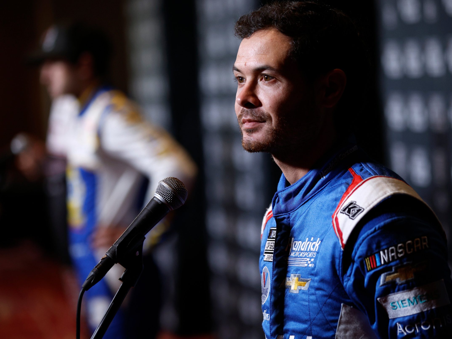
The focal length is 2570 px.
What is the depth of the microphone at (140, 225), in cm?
381.8
